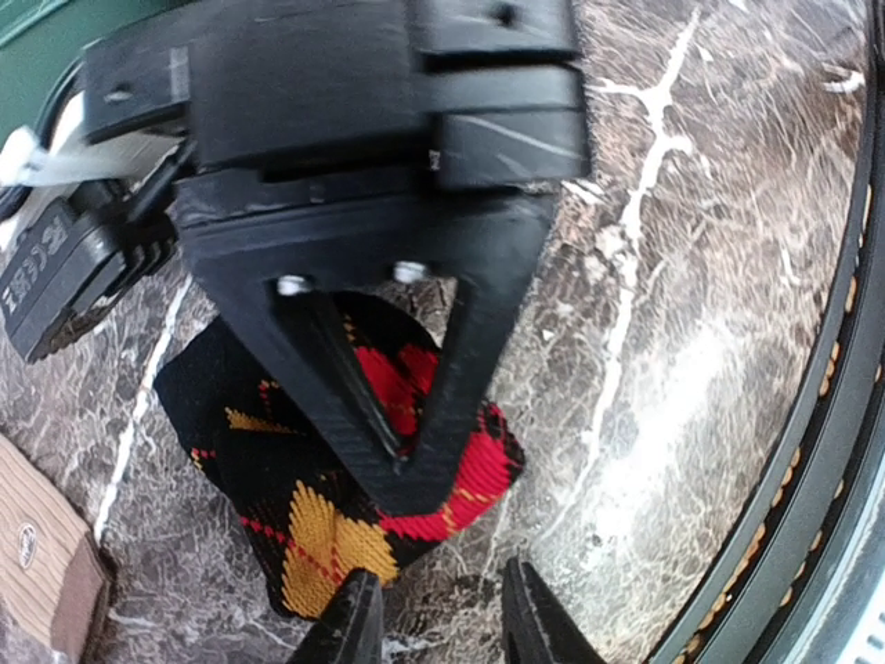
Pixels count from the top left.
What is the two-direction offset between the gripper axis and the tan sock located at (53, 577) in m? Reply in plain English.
Shift 0.172 metres left and 0.073 metres down.
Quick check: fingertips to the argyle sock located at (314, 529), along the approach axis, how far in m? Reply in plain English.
Estimated 0.024 metres.
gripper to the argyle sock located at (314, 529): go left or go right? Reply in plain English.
Going by the photo, left.
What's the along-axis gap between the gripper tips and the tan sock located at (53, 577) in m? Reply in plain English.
Estimated 0.026 metres.
